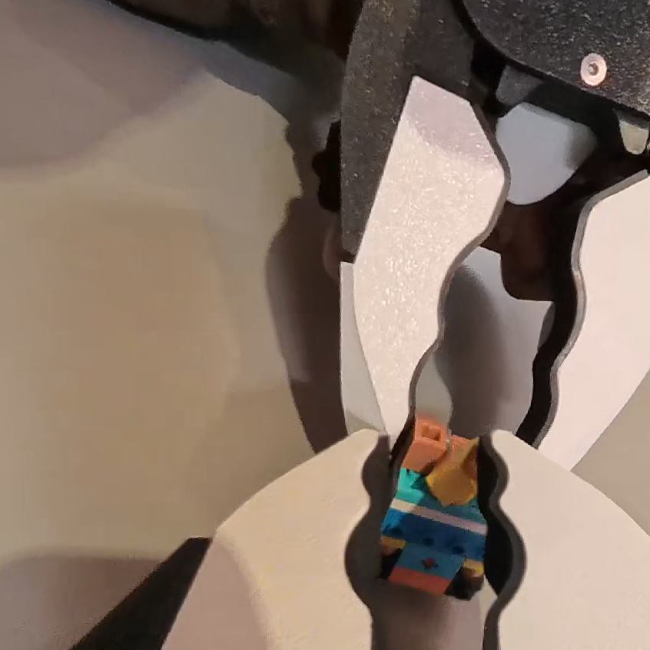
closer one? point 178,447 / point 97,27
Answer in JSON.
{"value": "point 178,447"}
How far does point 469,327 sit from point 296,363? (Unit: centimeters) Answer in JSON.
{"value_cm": 7.1}
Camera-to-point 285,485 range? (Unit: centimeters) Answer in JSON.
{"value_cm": 10.7}
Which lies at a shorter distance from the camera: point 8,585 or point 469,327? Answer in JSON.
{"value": "point 8,585"}
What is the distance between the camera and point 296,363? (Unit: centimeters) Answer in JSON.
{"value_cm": 20.6}
